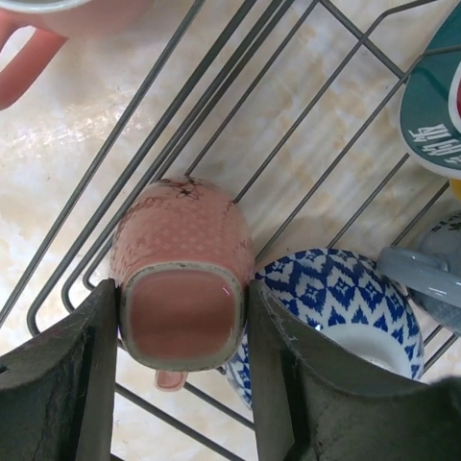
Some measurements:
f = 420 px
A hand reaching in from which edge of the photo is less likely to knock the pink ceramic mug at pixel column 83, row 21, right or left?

Right

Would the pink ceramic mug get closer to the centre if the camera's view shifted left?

Yes

